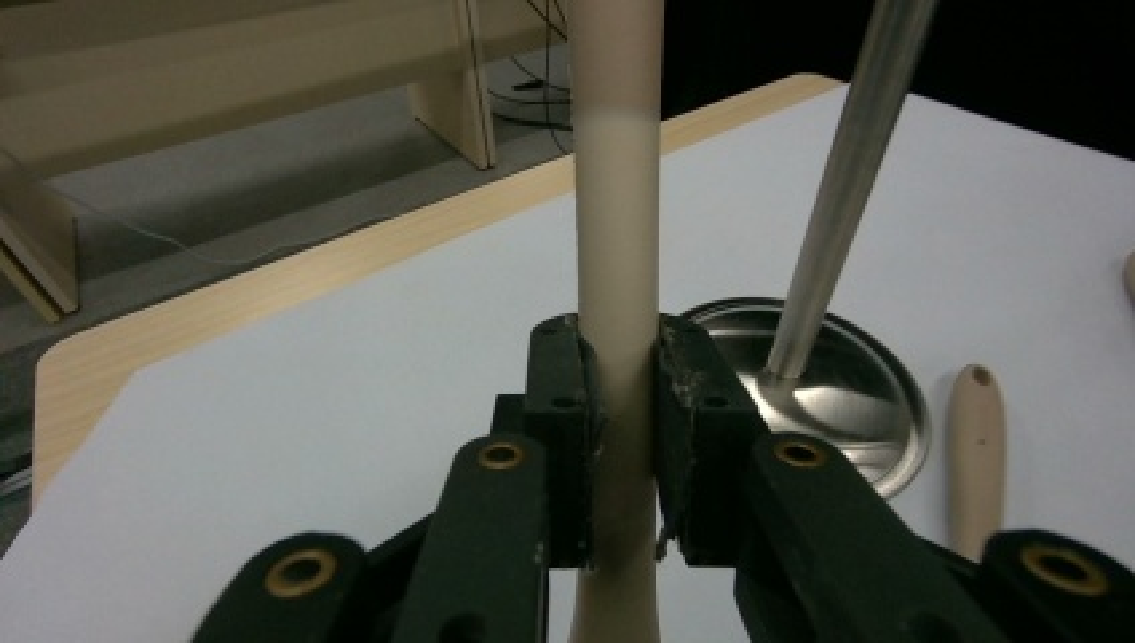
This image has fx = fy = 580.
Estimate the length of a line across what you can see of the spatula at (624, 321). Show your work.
Actual size ≈ 1.3 cm
Edges: (578, 321), (655, 321)
Size in the image = 655 - 578 = 77 px
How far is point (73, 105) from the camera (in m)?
1.16
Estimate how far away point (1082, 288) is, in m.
0.38
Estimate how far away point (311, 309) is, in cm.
38.3
